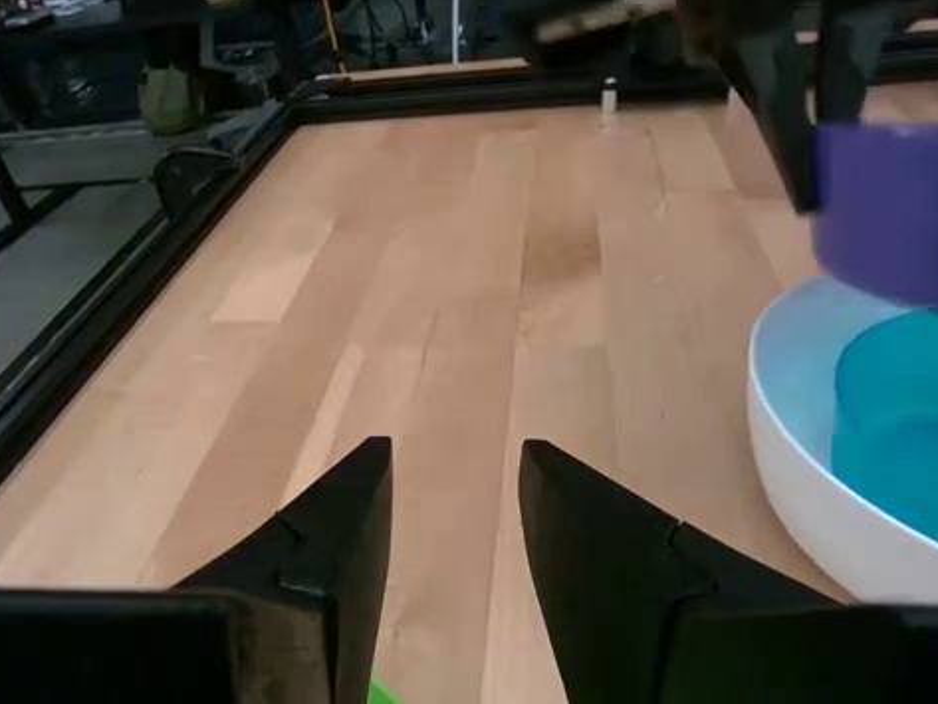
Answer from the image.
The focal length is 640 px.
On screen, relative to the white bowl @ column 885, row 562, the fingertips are higher.
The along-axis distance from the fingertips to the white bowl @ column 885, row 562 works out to 2.0 in.
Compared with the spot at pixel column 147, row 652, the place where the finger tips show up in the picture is higher.
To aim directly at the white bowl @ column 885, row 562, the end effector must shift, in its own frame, down.
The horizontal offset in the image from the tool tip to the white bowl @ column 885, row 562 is 5.0 in right.
